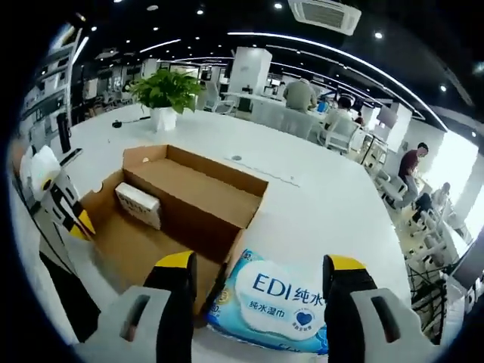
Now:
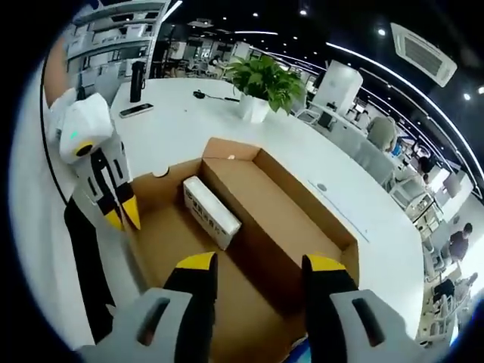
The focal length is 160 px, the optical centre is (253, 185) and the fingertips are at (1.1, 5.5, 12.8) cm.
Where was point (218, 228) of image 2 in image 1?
[145, 210]
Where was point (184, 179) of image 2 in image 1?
[115, 187]
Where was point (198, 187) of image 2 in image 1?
[124, 187]
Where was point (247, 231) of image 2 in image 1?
[167, 203]
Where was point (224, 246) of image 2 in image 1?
[158, 226]
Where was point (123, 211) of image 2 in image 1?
[81, 223]
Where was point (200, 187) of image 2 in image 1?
[127, 187]
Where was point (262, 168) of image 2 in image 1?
[175, 159]
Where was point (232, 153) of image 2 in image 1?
[145, 156]
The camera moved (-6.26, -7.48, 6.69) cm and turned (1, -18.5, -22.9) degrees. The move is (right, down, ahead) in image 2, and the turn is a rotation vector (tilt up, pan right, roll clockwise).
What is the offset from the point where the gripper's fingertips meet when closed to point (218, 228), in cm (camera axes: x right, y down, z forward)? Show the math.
Same point in image 1: (145, 210)
Lens distortion: too large to triangulate
Depth ≈ 22.4 cm
Right of the camera ≈ -5.2 cm
Down from the camera ≈ 6.4 cm
From the fingertips = (right, down, depth) − fingertips = (-5.2, 6.4, 22.4) − (1.1, 5.5, 12.8) = (-6.3, 0.9, 9.6) cm
Between the fingers? no
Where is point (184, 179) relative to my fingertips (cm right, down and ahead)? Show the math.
Same point in image 1: (115, 187)
Lens distortion: too large to triangulate
Depth ≈ 26.0 cm
Right of the camera ≈ -12.0 cm
Down from the camera ≈ -1.0 cm
From the fingertips = (right, down, depth) − fingertips = (-12.0, -1.0, 26.0) − (1.1, 5.5, 12.8) = (-13.1, -6.5, 13.2) cm
Between the fingers? no
